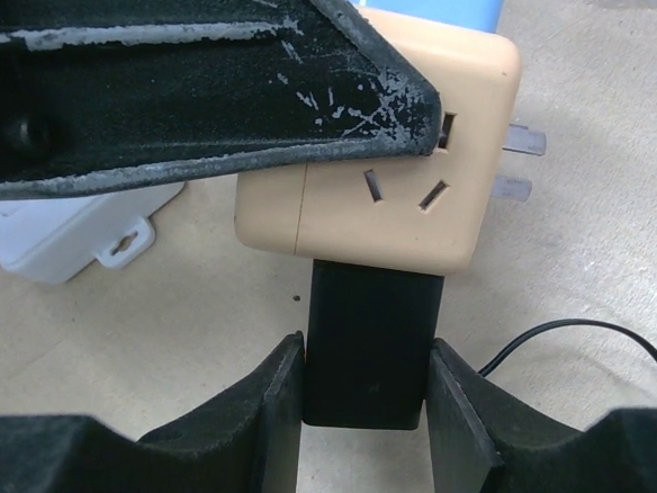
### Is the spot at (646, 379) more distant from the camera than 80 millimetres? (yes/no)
Yes

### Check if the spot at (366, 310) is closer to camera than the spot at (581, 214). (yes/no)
Yes

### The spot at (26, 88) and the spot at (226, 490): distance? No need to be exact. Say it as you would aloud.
Seventy-one millimetres

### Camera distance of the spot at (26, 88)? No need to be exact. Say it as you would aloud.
Eighty-five millimetres

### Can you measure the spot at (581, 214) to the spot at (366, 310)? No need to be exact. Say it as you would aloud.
One hundred six millimetres

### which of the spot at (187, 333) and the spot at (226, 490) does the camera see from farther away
The spot at (187, 333)

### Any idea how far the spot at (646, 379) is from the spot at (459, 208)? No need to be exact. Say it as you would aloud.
One hundred seven millimetres

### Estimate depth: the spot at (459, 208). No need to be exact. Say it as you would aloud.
One hundred seven millimetres

